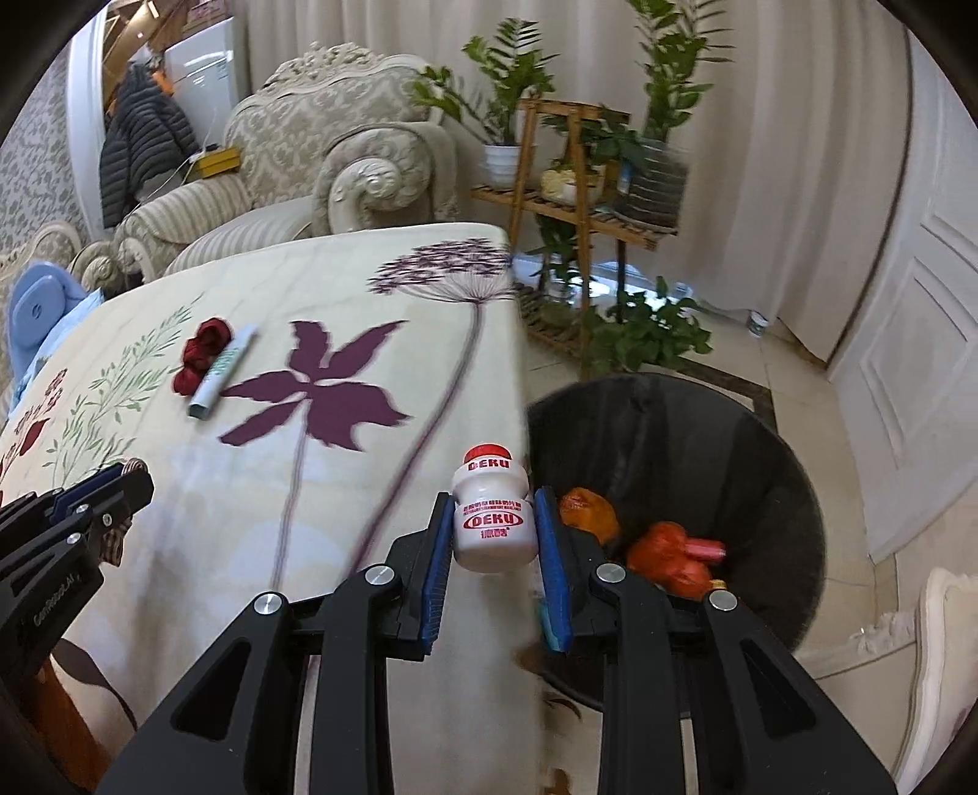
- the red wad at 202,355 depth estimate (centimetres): 20.3
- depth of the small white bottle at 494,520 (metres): 0.103
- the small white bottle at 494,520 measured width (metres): 0.023
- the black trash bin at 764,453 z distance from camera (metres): 0.261
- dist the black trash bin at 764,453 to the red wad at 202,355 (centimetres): 44.8
